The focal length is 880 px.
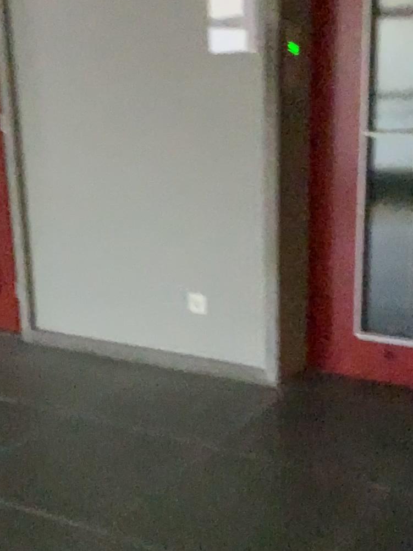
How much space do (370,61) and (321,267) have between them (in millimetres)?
887

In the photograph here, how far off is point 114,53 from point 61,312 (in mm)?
1318

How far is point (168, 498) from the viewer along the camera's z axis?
9.46ft

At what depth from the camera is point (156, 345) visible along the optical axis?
4142mm

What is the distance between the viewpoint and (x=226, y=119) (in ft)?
12.1

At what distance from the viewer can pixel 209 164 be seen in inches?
149

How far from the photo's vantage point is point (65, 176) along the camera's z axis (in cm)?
421

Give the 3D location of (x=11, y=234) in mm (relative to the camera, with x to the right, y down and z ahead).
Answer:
(-992, -207, 4450)

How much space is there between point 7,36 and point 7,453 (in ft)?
6.70

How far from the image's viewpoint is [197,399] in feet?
12.2

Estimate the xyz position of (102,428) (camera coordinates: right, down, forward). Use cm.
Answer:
(-41, 61, 345)

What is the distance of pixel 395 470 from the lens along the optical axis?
3058mm

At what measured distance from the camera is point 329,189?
3768 mm

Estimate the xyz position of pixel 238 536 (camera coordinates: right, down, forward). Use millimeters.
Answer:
(98, 793, 2648)

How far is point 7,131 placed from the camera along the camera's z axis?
430 centimetres
